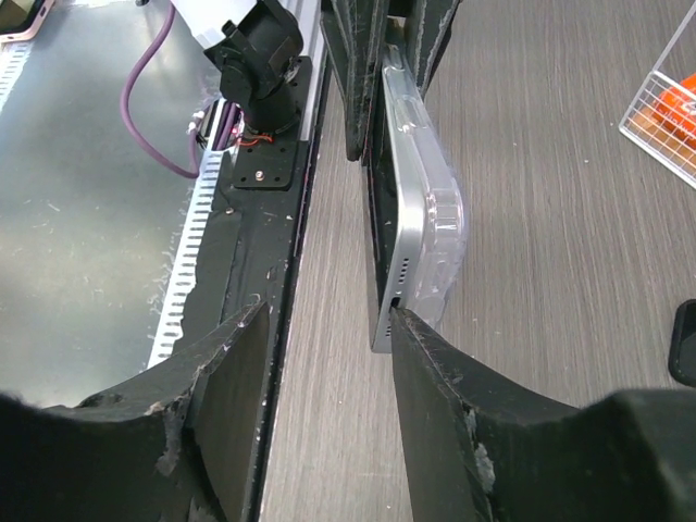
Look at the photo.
Could you estimate how far the spot at pixel column 9, row 190 is from the camera? I need it in centimeters.
About 58.7 cm.
What depth does the camera see the spot at pixel column 312, row 281 at? I need it in centimeters.
About 47.7 cm.
Depth of the spot at pixel column 511, row 191 from the viewer? I need it in centimeters.
About 48.7 cm.
Estimate the distance from the camera to the spot at pixel column 297, row 339. I need it in centimeters.
About 45.4 cm.
how far is the spot at pixel column 511, row 191 from the spot at pixel column 415, row 138 in real life
I need it in centimeters.
About 37.3 cm.
Based on this photo, what's the distance between the spot at pixel column 9, row 190 and the spot at pixel column 239, row 41? I need it in centimeters.
About 38.7 cm.
